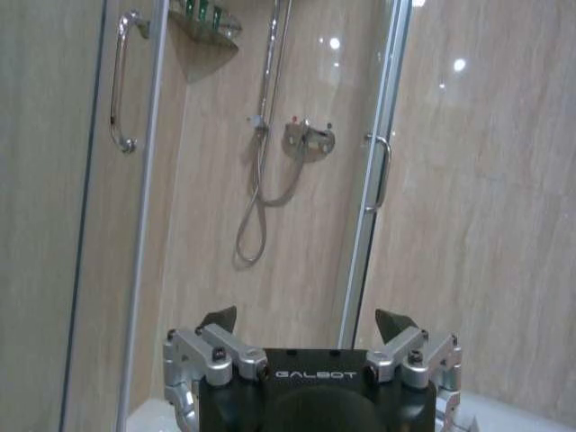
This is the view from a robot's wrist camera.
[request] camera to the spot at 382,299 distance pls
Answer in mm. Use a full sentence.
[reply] Along the camera's viewing axis, the spot at 382,299 is 1201 millimeters out.
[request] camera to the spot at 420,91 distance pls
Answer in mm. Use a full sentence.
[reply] Along the camera's viewing axis, the spot at 420,91 is 1169 millimeters out.
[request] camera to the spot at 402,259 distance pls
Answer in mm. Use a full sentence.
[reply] Along the camera's viewing axis, the spot at 402,259 is 1191 millimeters out.
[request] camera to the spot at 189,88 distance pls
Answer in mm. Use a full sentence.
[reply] Along the camera's viewing axis, the spot at 189,88 is 1299 millimeters out.
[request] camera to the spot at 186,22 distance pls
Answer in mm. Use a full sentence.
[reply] Along the camera's viewing axis, the spot at 186,22 is 1183 millimeters out.
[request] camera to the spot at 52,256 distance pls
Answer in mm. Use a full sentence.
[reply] Along the camera's viewing axis, the spot at 52,256 is 808 millimeters out.
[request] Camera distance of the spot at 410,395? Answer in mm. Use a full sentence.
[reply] Relative to the camera, the spot at 410,395 sits at a depth of 140 millimeters.
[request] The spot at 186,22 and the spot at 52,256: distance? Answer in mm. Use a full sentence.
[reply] The straight-line distance between the spot at 186,22 and the spot at 52,256 is 797 millimeters.
